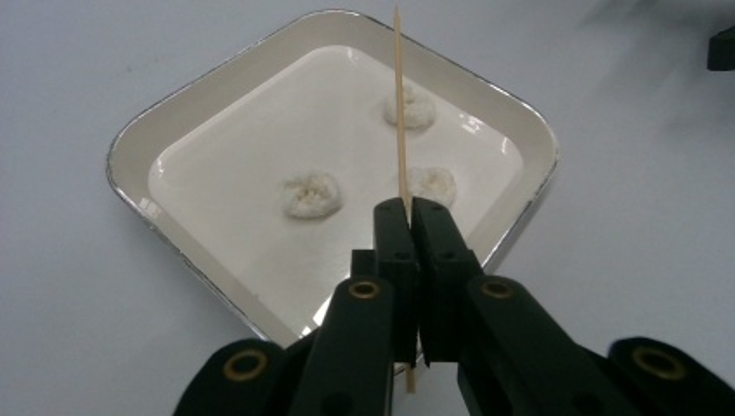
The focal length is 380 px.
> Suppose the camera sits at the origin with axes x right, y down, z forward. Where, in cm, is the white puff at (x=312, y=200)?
-2.2, -0.3, 15.2
